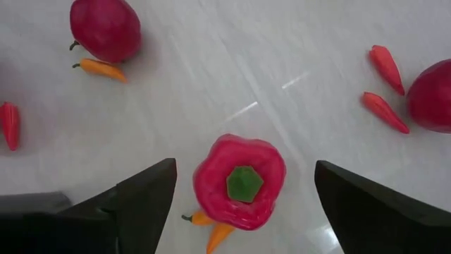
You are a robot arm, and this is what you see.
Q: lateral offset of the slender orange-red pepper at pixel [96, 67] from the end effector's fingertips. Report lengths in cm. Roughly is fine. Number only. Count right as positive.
-16
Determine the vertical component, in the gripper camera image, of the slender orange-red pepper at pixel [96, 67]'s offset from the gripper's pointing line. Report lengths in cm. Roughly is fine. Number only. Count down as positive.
-3
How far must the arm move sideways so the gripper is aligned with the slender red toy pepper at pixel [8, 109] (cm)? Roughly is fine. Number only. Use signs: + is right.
-26
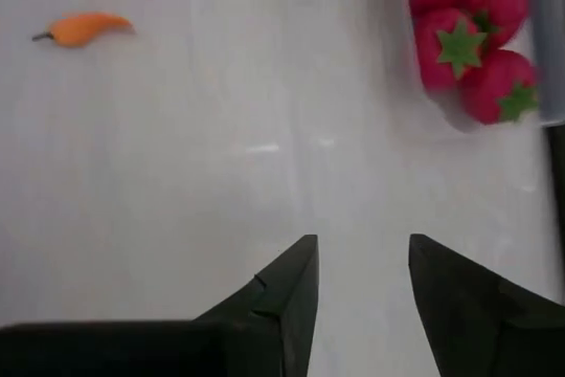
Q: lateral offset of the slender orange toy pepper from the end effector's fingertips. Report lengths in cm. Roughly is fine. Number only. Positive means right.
-20
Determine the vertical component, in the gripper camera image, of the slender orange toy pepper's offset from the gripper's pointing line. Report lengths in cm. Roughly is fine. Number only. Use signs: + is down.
-8
